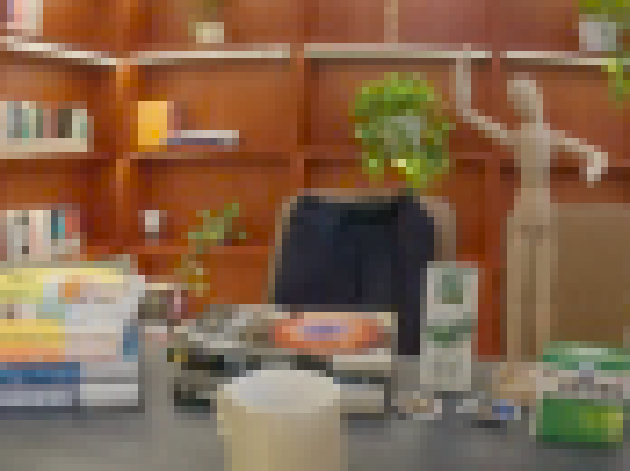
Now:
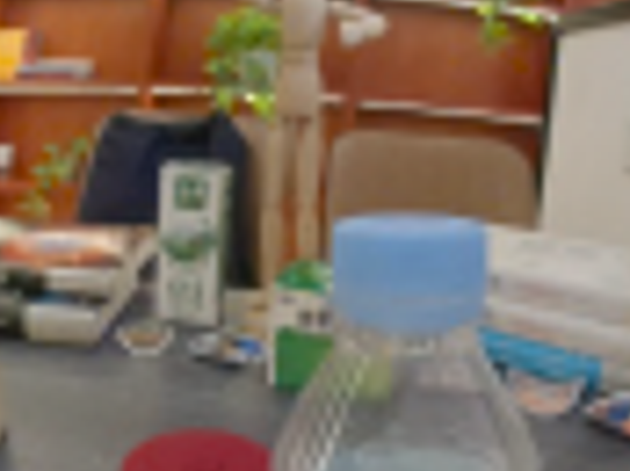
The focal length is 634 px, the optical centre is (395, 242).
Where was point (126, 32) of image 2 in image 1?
[270, 102]
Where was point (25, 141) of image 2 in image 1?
[175, 207]
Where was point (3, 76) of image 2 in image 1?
[149, 146]
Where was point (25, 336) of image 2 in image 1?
hidden
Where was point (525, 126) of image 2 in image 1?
out of view
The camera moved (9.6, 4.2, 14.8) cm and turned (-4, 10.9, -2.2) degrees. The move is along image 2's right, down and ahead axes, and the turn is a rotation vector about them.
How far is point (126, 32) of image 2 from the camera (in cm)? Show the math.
In image 1: (270, 102)
Lens distortion: too large to triangulate
Estimated depth ≈ 231.7 cm
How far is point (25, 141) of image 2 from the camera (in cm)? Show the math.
In image 1: (175, 207)
Lens distortion: too large to triangulate
Estimated depth ≈ 237.1 cm
